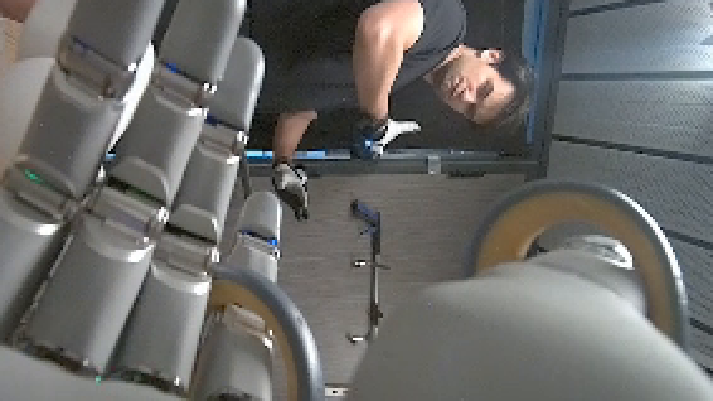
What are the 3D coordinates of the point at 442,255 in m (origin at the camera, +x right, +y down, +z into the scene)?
(0.299, 0.201, 2.252)

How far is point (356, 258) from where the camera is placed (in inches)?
85.18

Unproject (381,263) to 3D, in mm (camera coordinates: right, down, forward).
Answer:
(75, 225, 2192)

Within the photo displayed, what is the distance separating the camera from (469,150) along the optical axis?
2.220 meters

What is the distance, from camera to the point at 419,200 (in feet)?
7.212

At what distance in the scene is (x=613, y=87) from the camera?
2027 millimetres

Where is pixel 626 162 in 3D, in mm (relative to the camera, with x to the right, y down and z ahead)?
(784, -95, 1961)

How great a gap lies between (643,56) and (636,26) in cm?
9.4

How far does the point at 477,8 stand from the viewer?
2179 mm

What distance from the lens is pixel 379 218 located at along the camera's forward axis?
2.163 meters

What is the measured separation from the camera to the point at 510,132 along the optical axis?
225.1 centimetres

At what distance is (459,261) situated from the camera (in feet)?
7.449

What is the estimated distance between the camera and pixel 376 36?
1377 millimetres
